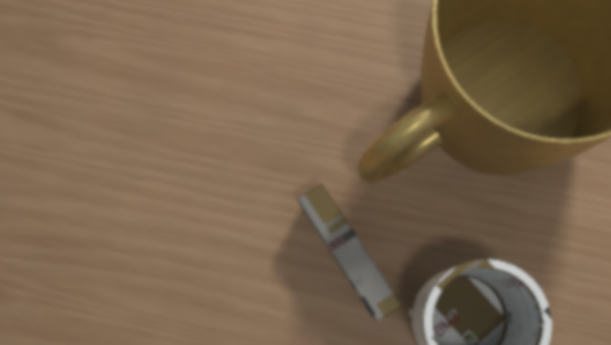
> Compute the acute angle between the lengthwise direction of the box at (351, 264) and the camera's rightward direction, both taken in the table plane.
about 57°
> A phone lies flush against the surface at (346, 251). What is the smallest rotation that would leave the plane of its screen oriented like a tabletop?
about 1°
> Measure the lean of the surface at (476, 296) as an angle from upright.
about 90°
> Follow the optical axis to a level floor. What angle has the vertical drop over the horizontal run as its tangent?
about 80°
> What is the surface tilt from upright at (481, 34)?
about 90°
